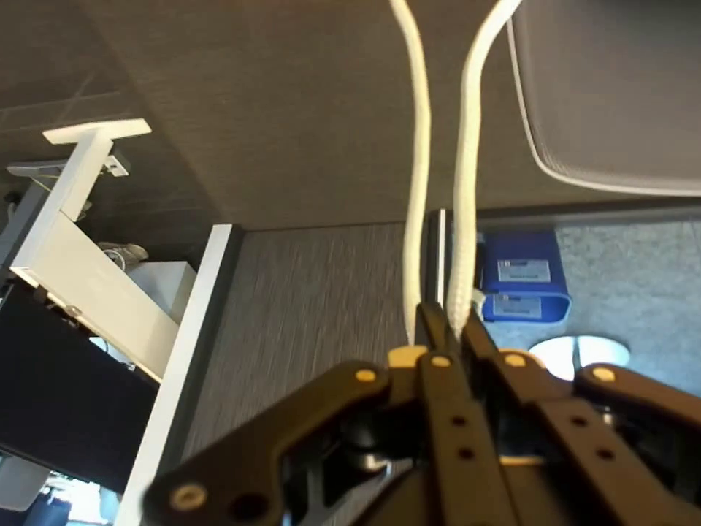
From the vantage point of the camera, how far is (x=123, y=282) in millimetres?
2454

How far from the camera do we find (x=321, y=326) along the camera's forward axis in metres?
2.37

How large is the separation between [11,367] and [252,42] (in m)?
1.53

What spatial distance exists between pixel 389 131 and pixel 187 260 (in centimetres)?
157.9

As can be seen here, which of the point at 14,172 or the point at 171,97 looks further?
the point at 14,172

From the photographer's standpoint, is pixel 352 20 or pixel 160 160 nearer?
pixel 352 20

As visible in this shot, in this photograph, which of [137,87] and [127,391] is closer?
[137,87]

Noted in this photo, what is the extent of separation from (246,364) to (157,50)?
1.32 metres

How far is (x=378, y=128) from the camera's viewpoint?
82.57 inches

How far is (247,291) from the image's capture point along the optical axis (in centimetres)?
261.1

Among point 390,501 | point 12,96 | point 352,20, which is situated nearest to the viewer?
point 390,501

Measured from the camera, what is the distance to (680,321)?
2847 mm

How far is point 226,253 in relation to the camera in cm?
272.0

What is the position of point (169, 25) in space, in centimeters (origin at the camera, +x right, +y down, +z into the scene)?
(-61.4, -80.3, 181.9)

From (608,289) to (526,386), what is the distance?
2.88 meters

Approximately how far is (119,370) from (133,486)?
1.793 ft

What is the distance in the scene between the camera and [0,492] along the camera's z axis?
2.31 m

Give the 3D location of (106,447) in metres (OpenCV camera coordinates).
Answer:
(-1.082, 0.820, 2.376)

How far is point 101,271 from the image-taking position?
234.0 cm

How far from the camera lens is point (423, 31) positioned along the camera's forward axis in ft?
5.71

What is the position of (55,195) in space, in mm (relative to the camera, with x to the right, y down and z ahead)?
(-1195, -274, 2175)

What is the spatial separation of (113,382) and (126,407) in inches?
5.45

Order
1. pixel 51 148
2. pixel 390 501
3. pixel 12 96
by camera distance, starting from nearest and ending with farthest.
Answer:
1. pixel 390 501
2. pixel 12 96
3. pixel 51 148
